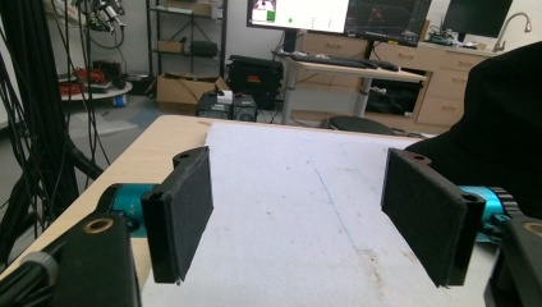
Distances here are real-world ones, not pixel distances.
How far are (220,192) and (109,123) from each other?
2258 mm

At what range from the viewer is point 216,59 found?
306.7cm

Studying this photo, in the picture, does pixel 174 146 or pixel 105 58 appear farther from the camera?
pixel 105 58

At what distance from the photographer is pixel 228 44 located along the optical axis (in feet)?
10.07

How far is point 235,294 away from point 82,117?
8.269 ft

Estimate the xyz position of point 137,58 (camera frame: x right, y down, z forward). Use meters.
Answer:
(-1.431, -1.021, 2.952)

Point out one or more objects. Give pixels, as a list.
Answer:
- hat (491, 134)

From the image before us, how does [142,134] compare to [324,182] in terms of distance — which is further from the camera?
[142,134]

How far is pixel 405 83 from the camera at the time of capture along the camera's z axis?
276.3cm

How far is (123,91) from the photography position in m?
2.52

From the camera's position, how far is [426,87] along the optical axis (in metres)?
2.73

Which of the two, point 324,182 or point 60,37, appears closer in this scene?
point 324,182

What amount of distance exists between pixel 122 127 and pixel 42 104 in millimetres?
1244

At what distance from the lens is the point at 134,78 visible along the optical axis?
285.4 centimetres

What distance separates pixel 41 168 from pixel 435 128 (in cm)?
321.3

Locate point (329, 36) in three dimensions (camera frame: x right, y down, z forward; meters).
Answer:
(0.527, -1.067, 2.520)

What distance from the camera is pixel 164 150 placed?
1.209 feet

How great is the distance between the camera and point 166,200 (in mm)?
67
